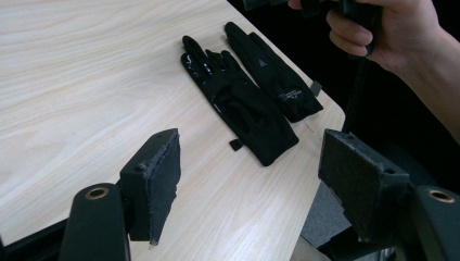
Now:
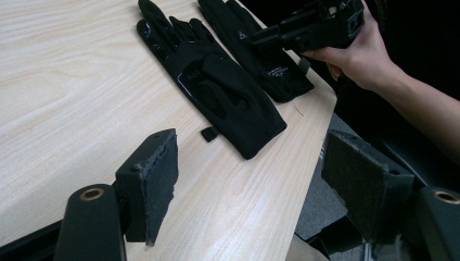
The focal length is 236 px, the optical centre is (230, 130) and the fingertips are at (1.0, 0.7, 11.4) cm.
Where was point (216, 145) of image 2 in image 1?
[242, 154]
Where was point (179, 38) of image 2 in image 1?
[213, 67]
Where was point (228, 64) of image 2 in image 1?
[251, 88]
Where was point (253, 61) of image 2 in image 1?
[272, 85]
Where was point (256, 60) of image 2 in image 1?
[274, 84]
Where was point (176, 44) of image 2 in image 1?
[211, 71]
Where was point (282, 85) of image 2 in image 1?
[296, 106]
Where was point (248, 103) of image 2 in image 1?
[267, 120]
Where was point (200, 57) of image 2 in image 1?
[229, 82]
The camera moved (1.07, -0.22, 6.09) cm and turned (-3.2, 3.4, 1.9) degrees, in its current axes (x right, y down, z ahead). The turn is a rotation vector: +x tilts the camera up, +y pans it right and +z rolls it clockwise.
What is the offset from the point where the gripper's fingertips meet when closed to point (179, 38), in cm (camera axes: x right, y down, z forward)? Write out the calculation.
Same point in image 1: (213, 67)
Lens distortion: small
With the camera's turn undone = (213, 67) rotated by (3.2, -3.4, -1.9) degrees = (196, 53)
Shift in x = 196 − 179 = 17 px
Pixels from centre = 196 − 230 = -34 px
Depth = (focal length × move right − pixels from centre × move ahead) / shift = (236 × 1.07 − (-34) × 6.09) / 17 = (252.52 − (-207.06)) / 17 = 459.58 / 17 = 27.0 cm
Right of the camera = (x − centre x) × depth / focal length = (179 − 230) × 27.0 / 236 = -5.8 cm
Down from the camera = (y − centre y) × depth / focal length = (38 − 130) × 27.0 / 236 = -10.5 cm
From the fingertips = (right, down, depth) − fingertips = (-5.8, -10.5, 27.0) − (1.0, 0.7, 11.4) = (-6.8, -11.2, 15.6) cm
Between the fingers? no
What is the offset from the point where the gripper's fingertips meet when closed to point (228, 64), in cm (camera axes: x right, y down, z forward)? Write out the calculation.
Same point in image 1: (251, 88)
Lens distortion: small
With the camera's turn undone = (251, 88) rotated by (3.2, -3.4, -1.9) degrees = (235, 74)
Shift in y = 74 − 64 = 10 px
Pixels from centre = 74 − 130 = -56 px
Depth = (focal length × move down − pixels from centre × move ahead) / shift = (236 × (-0.22) − (-56) × 6.09) / 10 = (-51.92 − (-341.04)) / 10 = 289.12 / 10 = 28.9 cm
Right of the camera = (x − centre x) × depth / focal length = (228 − 230) × 28.9 / 236 = -0.2 cm
Down from the camera = (y − centre y) × depth / focal length = (64 − 130) × 28.9 / 236 = -8.1 cm
From the fingertips = (right, down, depth) − fingertips = (-0.2, -8.1, 28.9) − (1.0, 0.7, 11.4) = (-1.2, -8.8, 17.5) cm
Between the fingers? no
